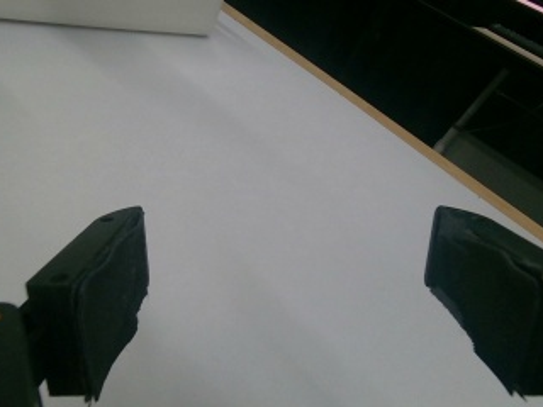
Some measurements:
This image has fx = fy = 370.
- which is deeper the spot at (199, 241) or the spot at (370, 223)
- The spot at (370, 223).
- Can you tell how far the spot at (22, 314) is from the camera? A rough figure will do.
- 6 cm.
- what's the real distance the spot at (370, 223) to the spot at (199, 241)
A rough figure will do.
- 14 cm.
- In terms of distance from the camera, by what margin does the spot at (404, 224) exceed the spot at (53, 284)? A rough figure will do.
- 25 cm.
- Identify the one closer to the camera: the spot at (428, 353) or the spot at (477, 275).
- The spot at (477, 275).
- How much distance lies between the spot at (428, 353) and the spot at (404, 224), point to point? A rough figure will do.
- 12 cm.
